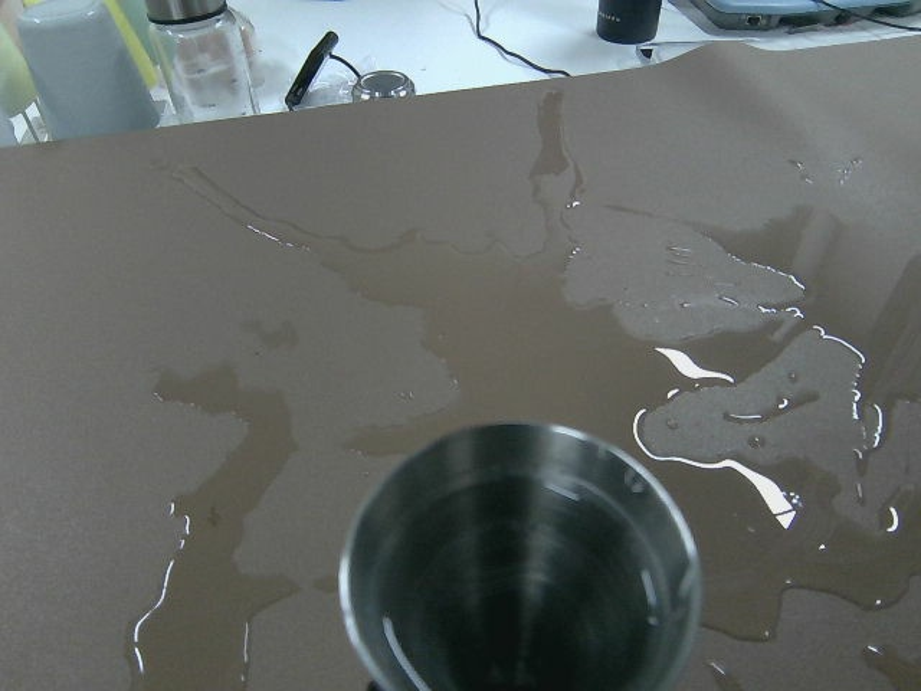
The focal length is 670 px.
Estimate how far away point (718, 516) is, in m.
0.223
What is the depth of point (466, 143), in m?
0.406
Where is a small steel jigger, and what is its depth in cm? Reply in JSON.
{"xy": [520, 569], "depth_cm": 11.8}
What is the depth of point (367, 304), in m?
0.305
